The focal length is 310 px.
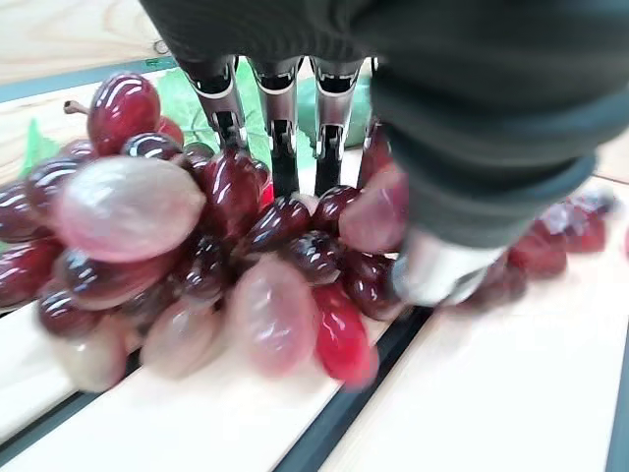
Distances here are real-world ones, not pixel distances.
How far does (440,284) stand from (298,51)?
6.5 centimetres

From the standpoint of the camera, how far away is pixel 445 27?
0.133 ft

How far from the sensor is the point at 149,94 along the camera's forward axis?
10.3 centimetres

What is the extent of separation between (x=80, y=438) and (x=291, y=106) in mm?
130

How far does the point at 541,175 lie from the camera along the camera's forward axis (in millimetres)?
54

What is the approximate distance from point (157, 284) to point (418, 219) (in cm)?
7.5

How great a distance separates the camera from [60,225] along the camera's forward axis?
7.5cm

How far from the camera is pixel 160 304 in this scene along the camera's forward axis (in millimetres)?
93

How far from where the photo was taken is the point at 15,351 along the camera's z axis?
0.10m

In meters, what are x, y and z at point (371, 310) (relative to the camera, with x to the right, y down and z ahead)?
(0.016, 0.018, 0.100)

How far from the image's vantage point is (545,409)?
0.09 m

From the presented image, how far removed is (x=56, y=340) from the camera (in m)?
0.09

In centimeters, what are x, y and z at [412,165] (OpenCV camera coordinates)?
(1.8, -1.7, 6.1)

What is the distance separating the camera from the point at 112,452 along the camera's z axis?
7.8 centimetres

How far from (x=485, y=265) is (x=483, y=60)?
0.05 m

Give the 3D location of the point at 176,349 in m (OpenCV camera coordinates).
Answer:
(-0.044, 0.029, 0.093)

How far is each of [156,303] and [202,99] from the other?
0.07 meters

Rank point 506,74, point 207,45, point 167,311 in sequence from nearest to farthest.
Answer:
point 506,74
point 207,45
point 167,311

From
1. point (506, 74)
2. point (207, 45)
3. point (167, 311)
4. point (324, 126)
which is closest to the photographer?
point (506, 74)

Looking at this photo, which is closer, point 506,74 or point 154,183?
point 506,74

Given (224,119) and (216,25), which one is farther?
(224,119)
